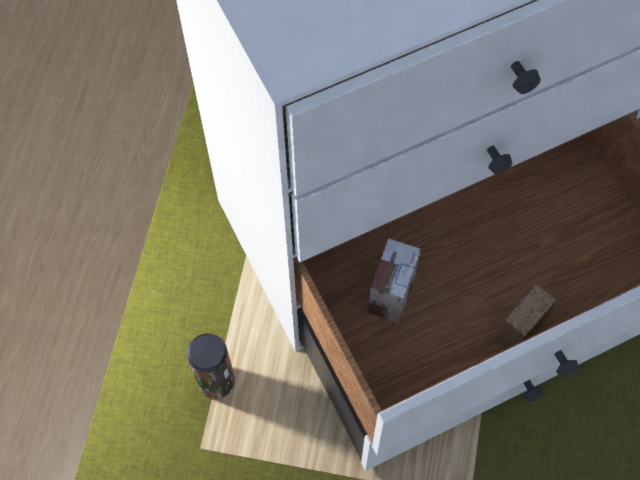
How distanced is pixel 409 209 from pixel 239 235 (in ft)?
1.318

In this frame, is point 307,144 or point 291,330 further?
point 291,330

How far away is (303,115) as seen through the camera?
0.897m

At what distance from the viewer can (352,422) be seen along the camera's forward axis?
4.385ft

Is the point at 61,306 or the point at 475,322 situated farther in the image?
the point at 61,306

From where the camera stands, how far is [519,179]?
140.3 centimetres

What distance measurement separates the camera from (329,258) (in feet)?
4.447

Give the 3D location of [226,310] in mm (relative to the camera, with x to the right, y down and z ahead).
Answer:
(-137, 104, 1512)

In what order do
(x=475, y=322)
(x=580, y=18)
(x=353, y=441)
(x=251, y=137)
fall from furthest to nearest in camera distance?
(x=353, y=441), (x=475, y=322), (x=251, y=137), (x=580, y=18)

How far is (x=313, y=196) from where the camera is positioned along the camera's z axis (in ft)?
3.428

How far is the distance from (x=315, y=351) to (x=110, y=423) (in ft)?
1.026

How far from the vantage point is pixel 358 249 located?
4.464 feet

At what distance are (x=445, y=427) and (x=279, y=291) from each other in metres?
0.294

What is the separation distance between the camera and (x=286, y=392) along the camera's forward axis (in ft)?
4.786

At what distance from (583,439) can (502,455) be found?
4.57 inches

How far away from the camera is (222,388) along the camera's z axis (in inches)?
55.78

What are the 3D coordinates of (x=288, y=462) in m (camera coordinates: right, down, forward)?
(-0.043, 0.306, 1.417)
